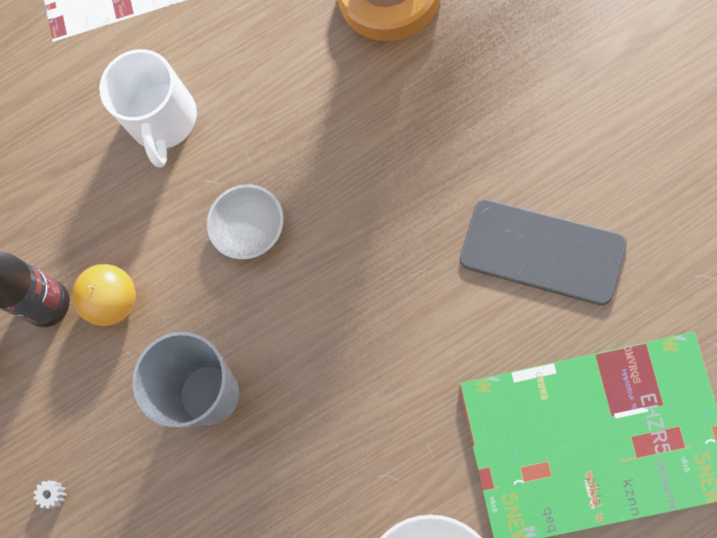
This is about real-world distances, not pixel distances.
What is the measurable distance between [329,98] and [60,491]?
1.618ft

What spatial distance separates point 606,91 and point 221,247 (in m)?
0.430

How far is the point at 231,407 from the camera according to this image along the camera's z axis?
1.060 m

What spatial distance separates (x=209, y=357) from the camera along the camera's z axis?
1.055 m

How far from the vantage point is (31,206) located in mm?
1170

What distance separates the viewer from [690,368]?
3.337 feet

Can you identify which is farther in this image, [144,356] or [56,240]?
[56,240]

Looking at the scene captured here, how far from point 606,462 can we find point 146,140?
0.553m

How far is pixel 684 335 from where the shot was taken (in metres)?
1.026

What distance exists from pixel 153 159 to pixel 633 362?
52.0cm

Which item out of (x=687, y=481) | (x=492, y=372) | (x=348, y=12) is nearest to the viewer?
(x=687, y=481)

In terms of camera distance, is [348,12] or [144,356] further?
[348,12]

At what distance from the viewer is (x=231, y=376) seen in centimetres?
103.7

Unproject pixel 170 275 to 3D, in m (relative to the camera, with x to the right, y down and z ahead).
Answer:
(-0.198, 0.007, 1.128)

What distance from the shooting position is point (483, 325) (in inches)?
42.12

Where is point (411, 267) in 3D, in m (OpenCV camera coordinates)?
(0.054, -0.001, 1.095)

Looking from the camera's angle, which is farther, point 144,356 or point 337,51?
point 337,51

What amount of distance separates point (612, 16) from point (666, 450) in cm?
45.6

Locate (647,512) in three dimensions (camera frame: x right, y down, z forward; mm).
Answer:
(267, 225, 990)

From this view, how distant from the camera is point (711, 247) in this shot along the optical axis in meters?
1.058

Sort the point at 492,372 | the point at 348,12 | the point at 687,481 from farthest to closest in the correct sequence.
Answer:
the point at 348,12
the point at 492,372
the point at 687,481

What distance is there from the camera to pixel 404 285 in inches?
42.95

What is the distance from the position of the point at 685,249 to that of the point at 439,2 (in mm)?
370
